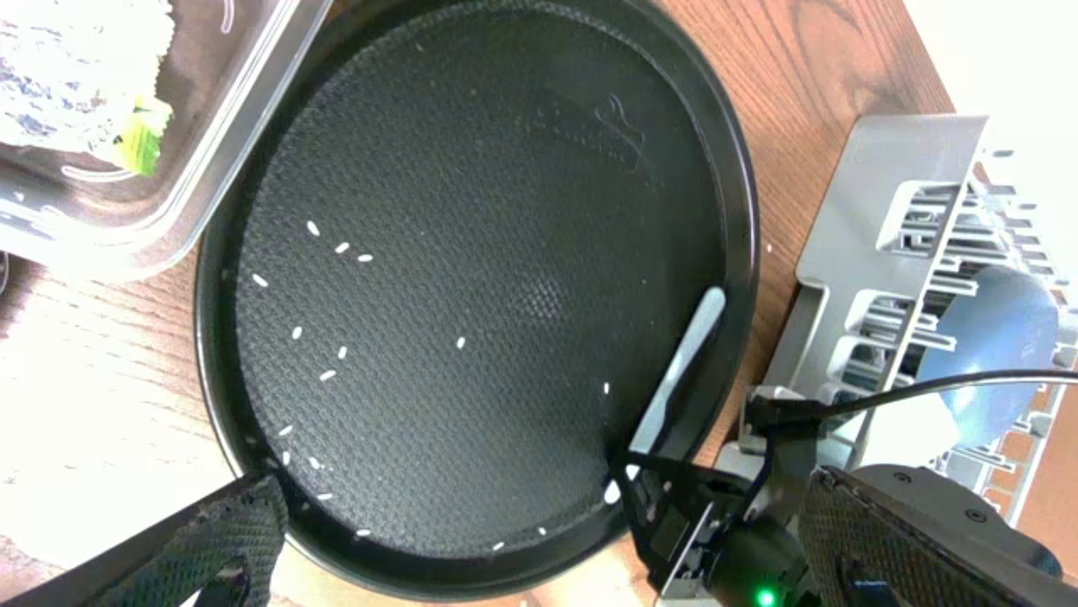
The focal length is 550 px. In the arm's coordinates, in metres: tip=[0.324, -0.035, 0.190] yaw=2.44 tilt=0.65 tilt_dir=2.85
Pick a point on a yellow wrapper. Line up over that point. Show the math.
Yellow wrapper: pixel (145, 137)
Spot straight below the gripper: (299, 302)
Offset right in the picture ~ -0.050 m
Offset up in the picture ~ 0.068 m
Picture right, in the arm's axes = (cos(yaw), sin(yaw)) = (cos(2.44), sin(2.44)) = (-0.764, 0.645)
Picture up, in the arm's axes = (-sin(yaw), cos(yaw)) = (-0.645, -0.764)
Move = offset right * picture right + offset up * picture up = -0.050 * (-0.764, 0.645) + 0.068 * (-0.645, -0.764) = (-0.006, -0.084) m
New position = tip + move = (0.324, -0.035) + (-0.006, -0.084) = (0.318, -0.119) m
Distance to move = sqrt((-0.006)**2 + (-0.084)**2) = 0.084 m
Lined up to begin with (within 0.02 m)? 0.084 >= 0.02, so no
